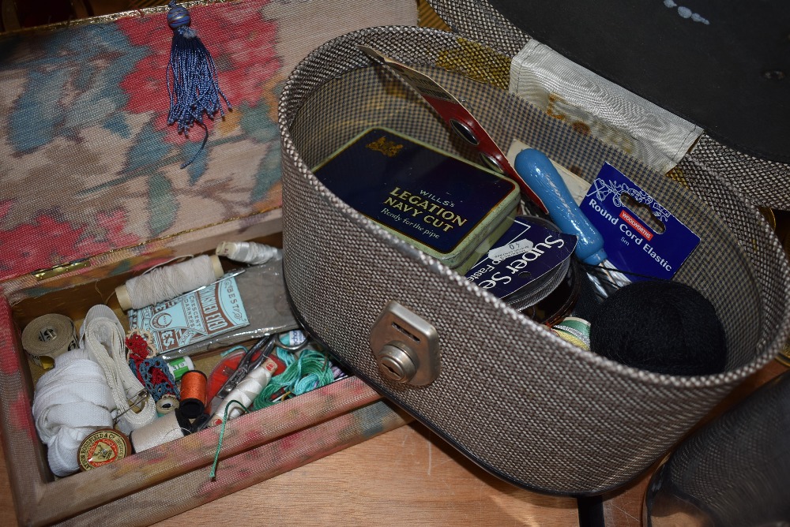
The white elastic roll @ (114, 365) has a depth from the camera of 0.632m.
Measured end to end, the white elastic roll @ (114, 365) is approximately 0.089m.
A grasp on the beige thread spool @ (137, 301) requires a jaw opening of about 0.023m.
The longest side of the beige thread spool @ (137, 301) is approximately 0.080m.
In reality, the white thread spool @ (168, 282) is 0.024m wide.
